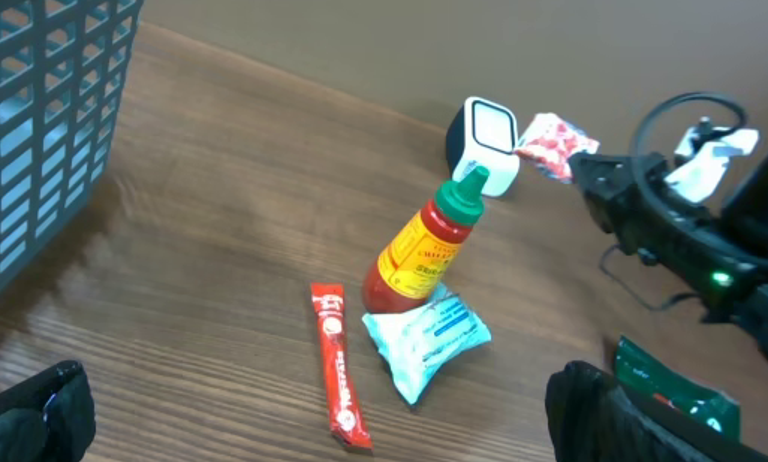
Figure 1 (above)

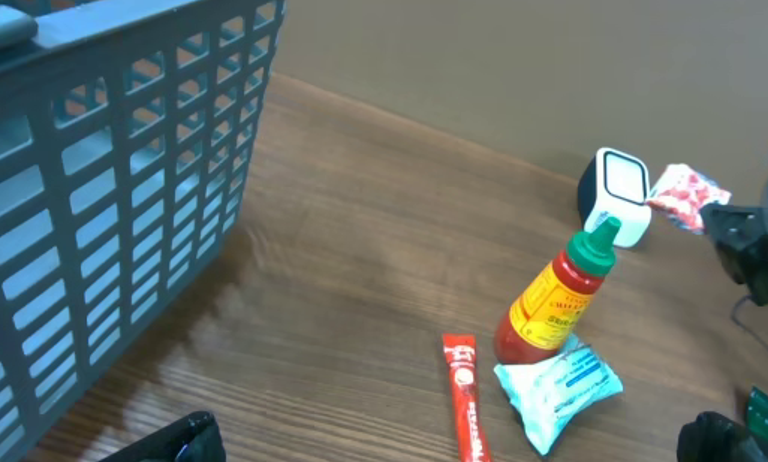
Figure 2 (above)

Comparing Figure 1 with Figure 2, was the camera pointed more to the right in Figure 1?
yes
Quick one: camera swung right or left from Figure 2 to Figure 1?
right
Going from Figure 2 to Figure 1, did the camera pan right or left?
right
